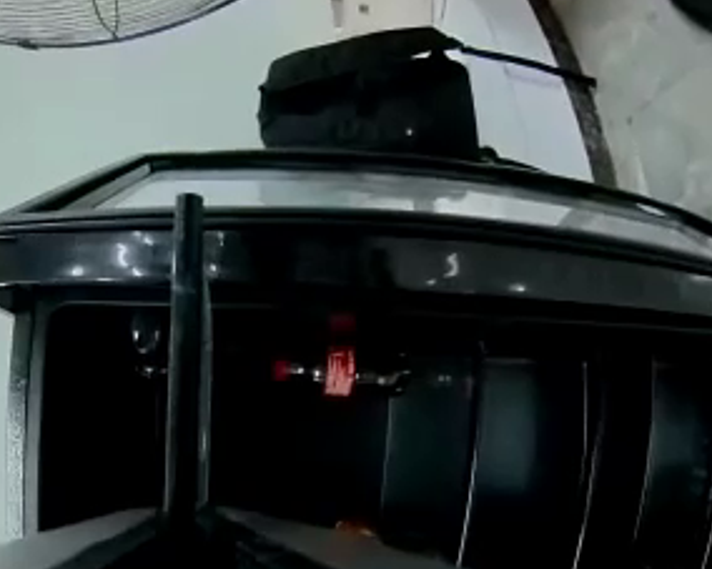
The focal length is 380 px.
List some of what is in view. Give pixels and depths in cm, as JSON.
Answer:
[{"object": "shelf", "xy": [535, 452], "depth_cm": 62.5}]

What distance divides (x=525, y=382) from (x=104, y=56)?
4.428ft

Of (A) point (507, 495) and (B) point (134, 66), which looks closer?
(A) point (507, 495)

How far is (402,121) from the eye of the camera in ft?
2.658

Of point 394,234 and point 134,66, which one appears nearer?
point 394,234

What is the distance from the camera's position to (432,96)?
2.728 ft

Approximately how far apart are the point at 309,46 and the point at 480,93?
51.4 centimetres

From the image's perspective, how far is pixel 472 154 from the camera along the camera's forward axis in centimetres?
81.8

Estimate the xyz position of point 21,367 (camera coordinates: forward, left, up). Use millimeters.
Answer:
(200, 242, -59)

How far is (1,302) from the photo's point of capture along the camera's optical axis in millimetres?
191

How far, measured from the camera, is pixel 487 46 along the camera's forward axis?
920 millimetres

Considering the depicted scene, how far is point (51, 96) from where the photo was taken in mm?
835

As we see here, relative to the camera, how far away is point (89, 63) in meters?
0.889

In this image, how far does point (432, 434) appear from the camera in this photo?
1.691ft

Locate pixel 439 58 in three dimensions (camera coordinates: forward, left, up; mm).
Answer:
(845, -214, 494)

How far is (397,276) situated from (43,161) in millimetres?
1073

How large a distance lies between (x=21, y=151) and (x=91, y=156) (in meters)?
0.245

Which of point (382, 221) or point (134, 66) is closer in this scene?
point (382, 221)
